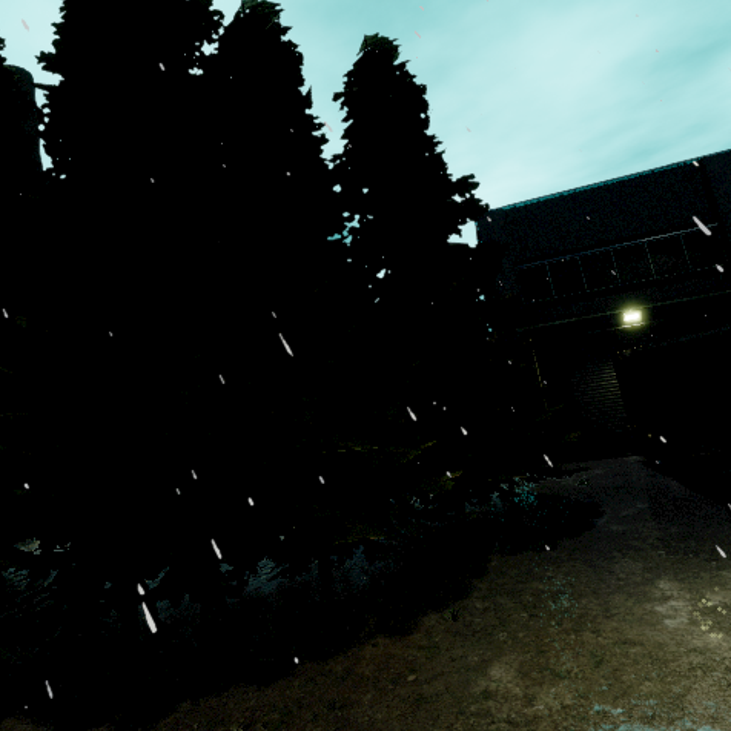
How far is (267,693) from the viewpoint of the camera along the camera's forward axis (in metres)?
6.22

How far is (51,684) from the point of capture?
7029mm

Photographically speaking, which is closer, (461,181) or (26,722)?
(26,722)

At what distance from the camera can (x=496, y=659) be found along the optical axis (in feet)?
21.1

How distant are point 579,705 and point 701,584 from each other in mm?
3564

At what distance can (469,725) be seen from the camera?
5285 mm

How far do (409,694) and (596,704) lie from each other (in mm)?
1854

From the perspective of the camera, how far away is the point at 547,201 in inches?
780

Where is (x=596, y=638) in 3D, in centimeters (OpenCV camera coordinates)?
(272, 318, 666)

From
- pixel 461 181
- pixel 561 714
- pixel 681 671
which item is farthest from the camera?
pixel 461 181

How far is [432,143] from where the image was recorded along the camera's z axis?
14.1m

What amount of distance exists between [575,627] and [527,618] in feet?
2.05

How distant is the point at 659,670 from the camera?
5866 mm

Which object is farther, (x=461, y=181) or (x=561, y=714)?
(x=461, y=181)

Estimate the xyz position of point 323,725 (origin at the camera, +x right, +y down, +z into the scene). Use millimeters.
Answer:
(-495, 3627, 5508)

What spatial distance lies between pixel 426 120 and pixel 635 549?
37.8 feet

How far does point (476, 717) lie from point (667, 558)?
205 inches

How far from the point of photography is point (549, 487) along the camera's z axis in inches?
612

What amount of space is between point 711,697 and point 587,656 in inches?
47.4

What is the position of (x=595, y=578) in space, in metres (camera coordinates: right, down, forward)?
(3.49, 3.17, 8.48)

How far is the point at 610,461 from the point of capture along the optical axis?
60.5 feet

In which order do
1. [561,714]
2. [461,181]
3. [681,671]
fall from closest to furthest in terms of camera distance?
[561,714]
[681,671]
[461,181]
